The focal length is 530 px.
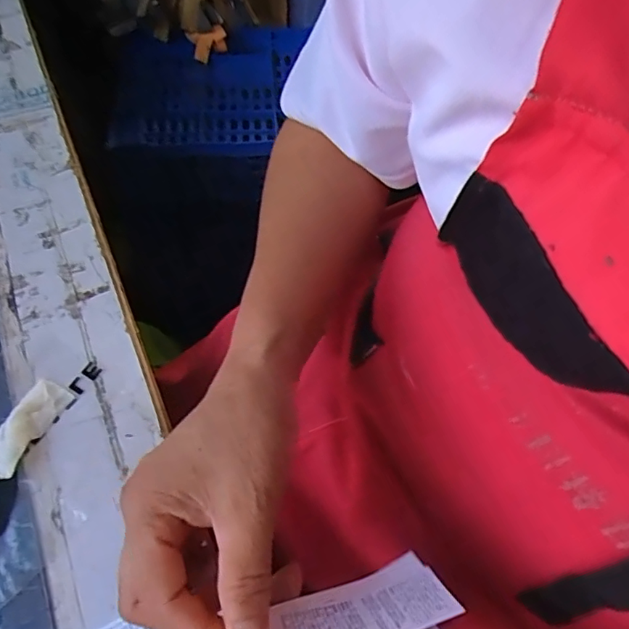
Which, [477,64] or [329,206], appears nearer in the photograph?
[477,64]

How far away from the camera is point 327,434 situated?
1.228 feet

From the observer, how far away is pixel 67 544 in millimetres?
316

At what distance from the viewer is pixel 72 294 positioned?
419 mm

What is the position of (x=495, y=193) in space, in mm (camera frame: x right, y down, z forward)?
(71, -48, 214)

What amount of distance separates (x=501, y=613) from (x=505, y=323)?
0.596 feet

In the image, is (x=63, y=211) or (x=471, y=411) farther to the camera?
(x=63, y=211)

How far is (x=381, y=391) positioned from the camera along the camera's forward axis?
316 mm

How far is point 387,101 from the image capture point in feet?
0.94

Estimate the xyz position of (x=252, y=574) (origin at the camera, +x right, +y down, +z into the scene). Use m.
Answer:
(-0.025, 0.106, 0.214)

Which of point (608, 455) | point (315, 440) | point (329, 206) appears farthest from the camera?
point (315, 440)

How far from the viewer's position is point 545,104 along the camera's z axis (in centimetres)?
17.8

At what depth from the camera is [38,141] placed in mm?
518

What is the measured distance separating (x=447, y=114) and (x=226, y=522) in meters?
0.19

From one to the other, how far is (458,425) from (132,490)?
164 mm

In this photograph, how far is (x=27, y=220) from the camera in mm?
461

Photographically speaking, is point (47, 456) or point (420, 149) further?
point (47, 456)

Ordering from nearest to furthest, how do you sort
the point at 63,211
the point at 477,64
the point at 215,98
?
the point at 477,64 → the point at 63,211 → the point at 215,98

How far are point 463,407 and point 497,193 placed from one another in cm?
11.4

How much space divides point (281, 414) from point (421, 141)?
137 millimetres

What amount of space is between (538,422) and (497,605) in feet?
0.40

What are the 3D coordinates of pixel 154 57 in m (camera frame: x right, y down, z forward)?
(-0.290, -0.465, 0.972)

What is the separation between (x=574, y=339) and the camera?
18.5cm
